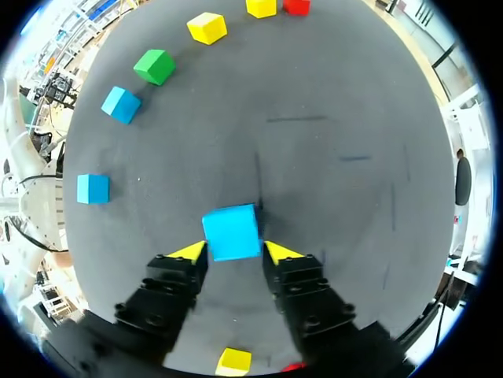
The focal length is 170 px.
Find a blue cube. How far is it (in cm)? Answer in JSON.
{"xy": [232, 231], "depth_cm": 9.6}
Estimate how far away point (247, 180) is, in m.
0.12
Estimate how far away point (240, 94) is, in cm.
12.9
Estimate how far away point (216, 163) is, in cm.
12.8
